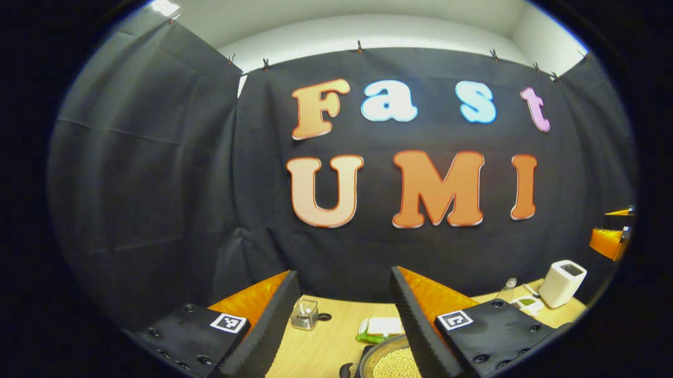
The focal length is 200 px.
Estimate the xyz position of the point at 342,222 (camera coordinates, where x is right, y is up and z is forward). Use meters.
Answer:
(0.024, -0.141, 0.729)

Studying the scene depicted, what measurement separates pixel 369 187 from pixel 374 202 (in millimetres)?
63

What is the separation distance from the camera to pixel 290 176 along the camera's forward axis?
81.6 centimetres

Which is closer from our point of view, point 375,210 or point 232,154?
point 375,210

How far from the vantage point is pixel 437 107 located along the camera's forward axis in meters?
0.65

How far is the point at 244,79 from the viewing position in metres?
0.94

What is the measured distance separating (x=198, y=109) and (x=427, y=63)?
3.601 ft

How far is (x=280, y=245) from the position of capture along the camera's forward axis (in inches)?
31.79

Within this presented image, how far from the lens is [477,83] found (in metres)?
0.59

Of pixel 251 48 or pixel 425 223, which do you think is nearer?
pixel 425 223

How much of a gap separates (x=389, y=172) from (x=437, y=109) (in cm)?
35.3

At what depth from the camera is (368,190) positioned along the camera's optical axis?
2.322 feet

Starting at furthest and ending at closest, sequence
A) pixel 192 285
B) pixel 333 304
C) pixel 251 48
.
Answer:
pixel 251 48 > pixel 333 304 > pixel 192 285

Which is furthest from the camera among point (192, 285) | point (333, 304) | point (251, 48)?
point (251, 48)

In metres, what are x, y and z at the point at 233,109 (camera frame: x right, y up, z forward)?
(-0.582, 0.502, 0.921)

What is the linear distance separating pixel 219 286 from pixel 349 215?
0.67m

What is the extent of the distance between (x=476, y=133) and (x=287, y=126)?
0.81 meters

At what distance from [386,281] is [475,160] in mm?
635

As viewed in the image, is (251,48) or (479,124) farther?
(251,48)

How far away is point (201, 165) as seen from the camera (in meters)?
0.70

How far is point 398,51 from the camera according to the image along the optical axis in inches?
28.97

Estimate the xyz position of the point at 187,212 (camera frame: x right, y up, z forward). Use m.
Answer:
(-0.579, -0.109, 0.608)

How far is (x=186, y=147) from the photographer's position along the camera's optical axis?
62.9 cm
